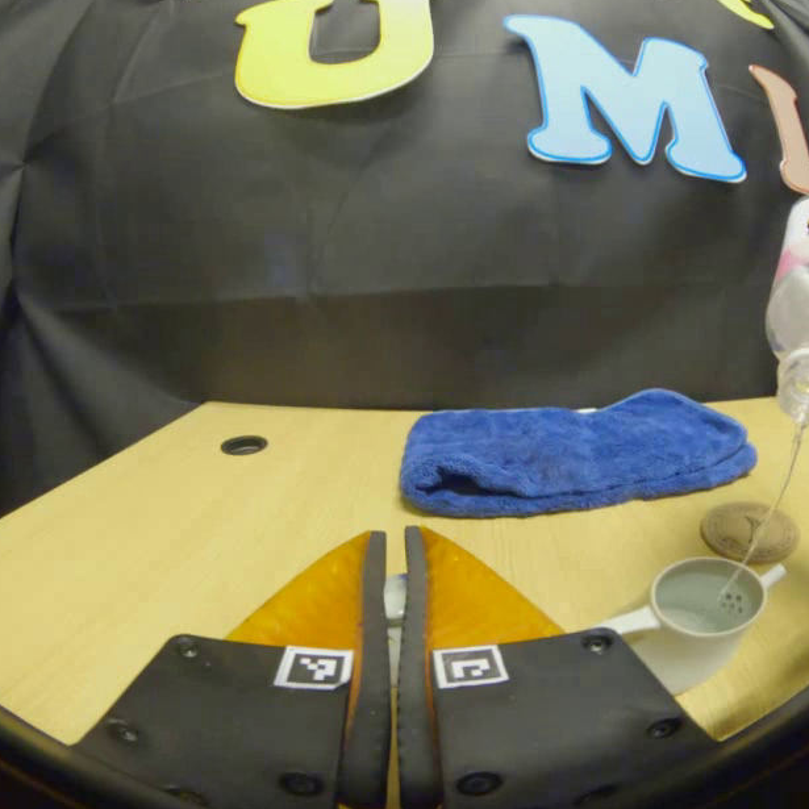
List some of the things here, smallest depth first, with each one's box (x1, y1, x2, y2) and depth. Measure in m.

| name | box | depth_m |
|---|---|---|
| blue towel | [400, 389, 756, 517] | 0.370 |
| blue letter | [504, 14, 746, 183] | 0.435 |

